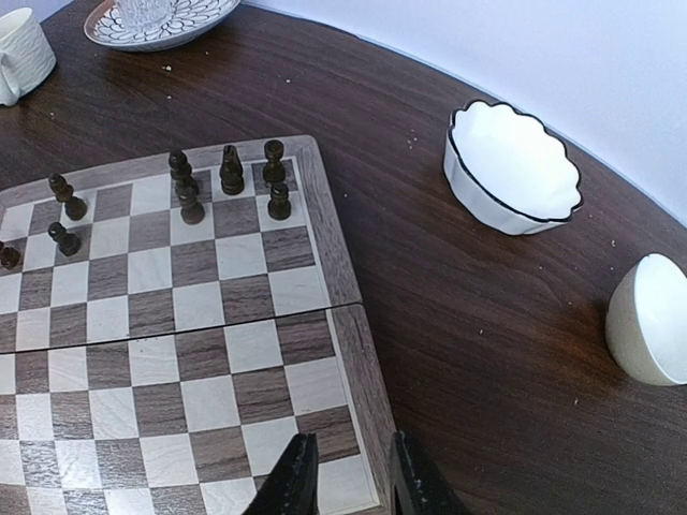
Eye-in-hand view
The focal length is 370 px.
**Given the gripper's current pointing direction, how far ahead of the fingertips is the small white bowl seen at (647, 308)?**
About 15.9 cm.

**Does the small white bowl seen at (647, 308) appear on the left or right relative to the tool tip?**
Going by the photo, right.

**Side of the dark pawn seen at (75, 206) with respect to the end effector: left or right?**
For the dark pawn seen at (75, 206), it's left.

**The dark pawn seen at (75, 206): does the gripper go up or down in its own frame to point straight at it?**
For pointing at the dark pawn seen at (75, 206), the required vertical shift in the gripper frame is up.

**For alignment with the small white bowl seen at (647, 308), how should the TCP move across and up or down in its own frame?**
Aligning the claw with the small white bowl seen at (647, 308) in the gripper's own frame takes 28.2 cm right and 6.5 cm down.

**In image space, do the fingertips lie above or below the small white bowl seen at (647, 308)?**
In the shot, the fingertips are below the small white bowl seen at (647, 308).

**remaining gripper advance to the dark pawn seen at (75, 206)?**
The dark pawn seen at (75, 206) is 13.9 cm ahead.

